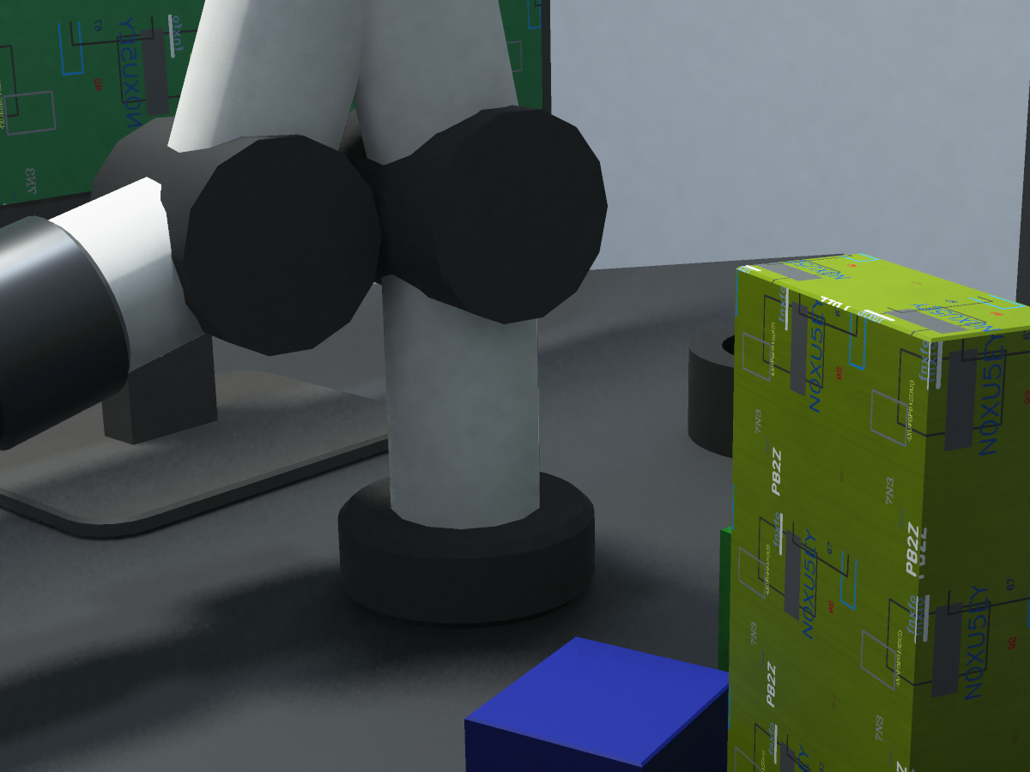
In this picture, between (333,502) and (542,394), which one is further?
(542,394)

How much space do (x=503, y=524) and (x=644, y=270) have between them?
0.654 meters

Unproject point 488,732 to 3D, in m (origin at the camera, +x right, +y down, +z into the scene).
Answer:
(-0.008, 0.106, 0.519)

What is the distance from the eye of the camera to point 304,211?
24.48 inches

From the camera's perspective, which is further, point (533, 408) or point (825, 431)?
point (533, 408)

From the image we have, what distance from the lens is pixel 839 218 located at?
13.472ft

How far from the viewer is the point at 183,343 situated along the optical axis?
2.057 ft

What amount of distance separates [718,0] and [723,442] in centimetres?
346.8

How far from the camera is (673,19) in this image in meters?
4.266

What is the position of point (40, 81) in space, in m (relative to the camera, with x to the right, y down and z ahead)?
(-0.220, -0.141, 0.788)

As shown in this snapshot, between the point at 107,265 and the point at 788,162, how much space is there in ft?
12.110

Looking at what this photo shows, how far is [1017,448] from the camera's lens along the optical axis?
0.408 meters

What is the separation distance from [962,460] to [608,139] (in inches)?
162.34

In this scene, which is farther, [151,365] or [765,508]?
[151,365]

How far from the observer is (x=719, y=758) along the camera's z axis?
1.776 ft

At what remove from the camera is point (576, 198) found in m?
0.652

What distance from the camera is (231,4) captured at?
0.608m
